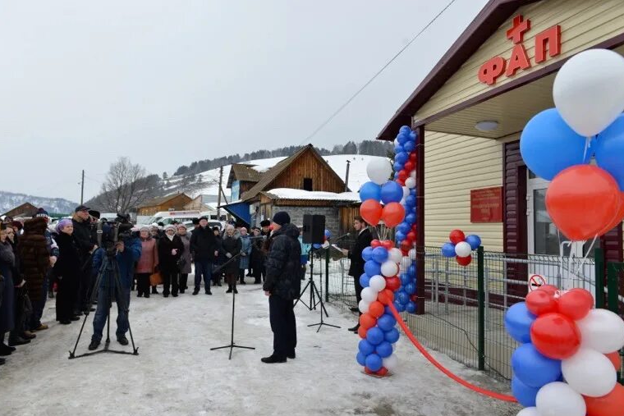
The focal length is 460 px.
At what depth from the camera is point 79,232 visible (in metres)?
7.30

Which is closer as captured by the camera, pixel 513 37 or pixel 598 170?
pixel 598 170

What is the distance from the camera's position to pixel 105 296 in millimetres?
5938

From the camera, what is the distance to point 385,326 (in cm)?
497

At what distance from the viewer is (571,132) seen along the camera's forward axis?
2.47 metres

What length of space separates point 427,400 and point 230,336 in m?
3.31

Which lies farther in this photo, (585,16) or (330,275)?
(330,275)

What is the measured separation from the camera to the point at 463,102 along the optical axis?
641cm

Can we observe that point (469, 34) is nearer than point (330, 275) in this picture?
Yes

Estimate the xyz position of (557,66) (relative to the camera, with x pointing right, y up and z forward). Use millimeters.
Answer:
(2667, 1532, 4939)

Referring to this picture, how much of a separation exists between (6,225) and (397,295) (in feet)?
19.7

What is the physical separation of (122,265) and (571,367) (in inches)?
226

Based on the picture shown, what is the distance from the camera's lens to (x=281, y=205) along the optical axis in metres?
24.3

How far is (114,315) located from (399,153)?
595cm

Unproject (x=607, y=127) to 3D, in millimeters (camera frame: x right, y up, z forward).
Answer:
(1552, 423, 2395)

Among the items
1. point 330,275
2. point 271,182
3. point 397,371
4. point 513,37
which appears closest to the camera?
point 397,371

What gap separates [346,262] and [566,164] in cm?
1326

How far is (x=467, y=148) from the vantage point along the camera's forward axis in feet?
30.2

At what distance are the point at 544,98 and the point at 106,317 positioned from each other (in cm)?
660

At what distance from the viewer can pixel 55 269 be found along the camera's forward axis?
722cm

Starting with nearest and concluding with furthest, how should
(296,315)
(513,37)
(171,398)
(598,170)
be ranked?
1. (598,170)
2. (171,398)
3. (513,37)
4. (296,315)

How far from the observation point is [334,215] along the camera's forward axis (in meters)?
25.1

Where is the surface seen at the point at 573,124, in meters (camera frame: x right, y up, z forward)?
(1.36, 0.44, 2.38)
